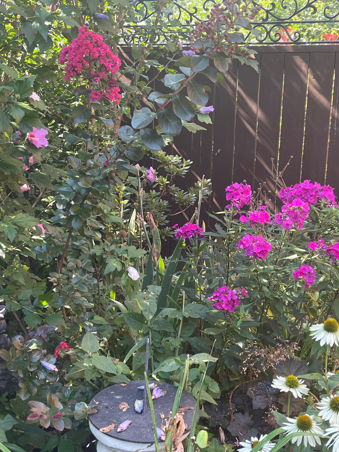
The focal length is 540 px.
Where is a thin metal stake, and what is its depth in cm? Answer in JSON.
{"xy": [147, 373], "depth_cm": 167.8}
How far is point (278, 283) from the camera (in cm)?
196.4
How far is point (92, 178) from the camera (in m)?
1.836
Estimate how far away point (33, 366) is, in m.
1.684
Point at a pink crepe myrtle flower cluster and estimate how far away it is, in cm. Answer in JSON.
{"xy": [86, 60], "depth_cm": 185.2}
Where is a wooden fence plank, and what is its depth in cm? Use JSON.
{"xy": [268, 121], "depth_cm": 351.7}
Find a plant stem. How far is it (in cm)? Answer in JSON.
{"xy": [326, 369], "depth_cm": 151.4}
